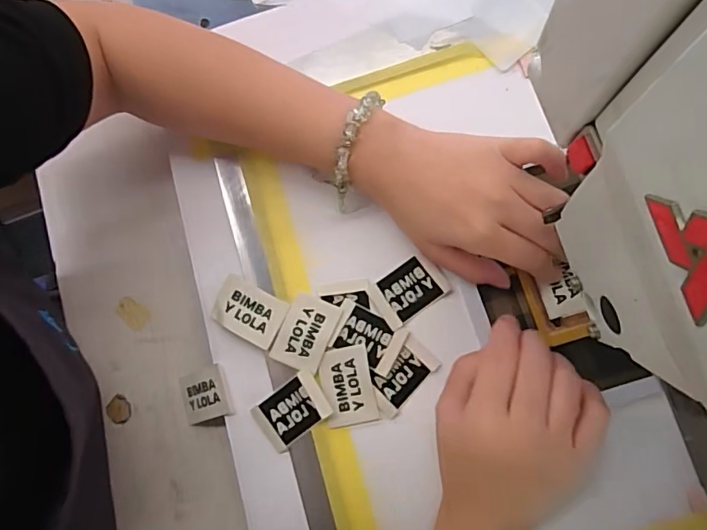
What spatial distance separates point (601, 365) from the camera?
31.7cm

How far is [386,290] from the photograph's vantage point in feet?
1.12

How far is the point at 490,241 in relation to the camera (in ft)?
0.96

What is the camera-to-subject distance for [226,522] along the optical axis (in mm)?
347

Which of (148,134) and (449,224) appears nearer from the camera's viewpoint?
(449,224)

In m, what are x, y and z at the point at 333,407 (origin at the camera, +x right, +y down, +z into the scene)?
(-0.013, 0.093, 0.331)

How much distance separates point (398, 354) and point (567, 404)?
110mm

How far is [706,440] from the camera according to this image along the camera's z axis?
1.002 ft

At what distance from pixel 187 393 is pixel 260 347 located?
7.1cm

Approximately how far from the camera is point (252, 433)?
0.34 m

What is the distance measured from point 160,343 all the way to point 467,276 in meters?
0.23

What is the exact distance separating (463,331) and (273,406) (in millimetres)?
135

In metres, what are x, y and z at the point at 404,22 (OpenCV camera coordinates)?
(0.038, -0.180, 0.370)

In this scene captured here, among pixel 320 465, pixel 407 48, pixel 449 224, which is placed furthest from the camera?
pixel 407 48

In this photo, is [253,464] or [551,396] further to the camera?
[253,464]

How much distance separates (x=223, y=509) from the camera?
34.9cm

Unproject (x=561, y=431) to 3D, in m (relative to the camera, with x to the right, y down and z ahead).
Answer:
(0.107, 0.086, 0.259)

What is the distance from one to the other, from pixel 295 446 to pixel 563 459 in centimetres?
16.5

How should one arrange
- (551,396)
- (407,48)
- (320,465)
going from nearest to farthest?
(551,396), (320,465), (407,48)

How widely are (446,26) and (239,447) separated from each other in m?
0.33

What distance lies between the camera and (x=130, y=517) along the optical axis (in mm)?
360

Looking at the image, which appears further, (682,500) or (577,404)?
(682,500)

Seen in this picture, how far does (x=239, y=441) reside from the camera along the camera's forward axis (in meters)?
0.34
